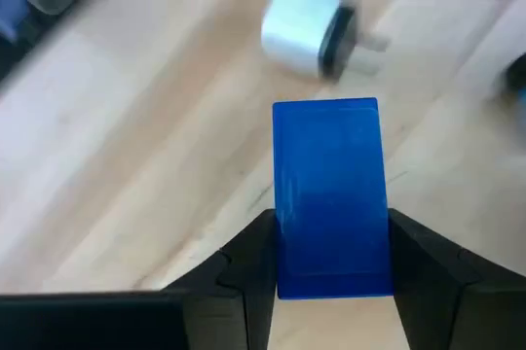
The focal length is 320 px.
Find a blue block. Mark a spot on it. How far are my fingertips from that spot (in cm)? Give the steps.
Where the fingertips would meet: pixel (336, 226), depth: about 10.9 cm
Blue block: pixel (328, 157), depth: about 9.3 cm
Forward = object depth - fingertip depth = 9.3 - 10.9 = -1.6 cm
Right of the fingertips: about -0.4 cm
Down from the fingertips: about -2.3 cm
Distance = sqrt(forward^2 + right^2 + down^2) = sqrt((-1.6)^2 + (-0.4)^2 + (-2.3)^2) = 2.8 cm
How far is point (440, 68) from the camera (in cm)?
14.6
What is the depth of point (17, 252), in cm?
15.4
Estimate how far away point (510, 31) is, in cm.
14.5
